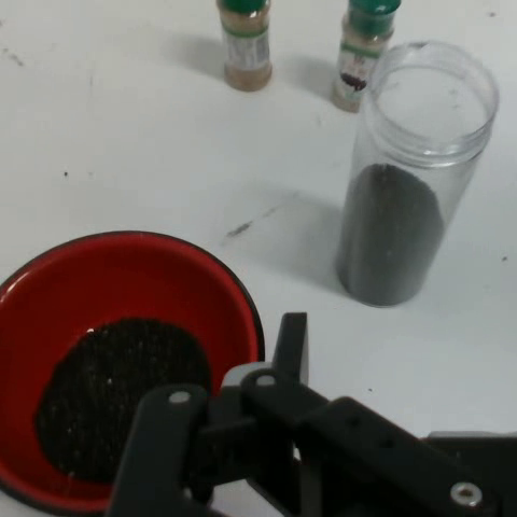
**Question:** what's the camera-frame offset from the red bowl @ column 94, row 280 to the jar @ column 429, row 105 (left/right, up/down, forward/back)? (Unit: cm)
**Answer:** right by 18.9, up by 8.8, back by 6.8

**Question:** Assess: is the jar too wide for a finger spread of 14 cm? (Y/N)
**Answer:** N.

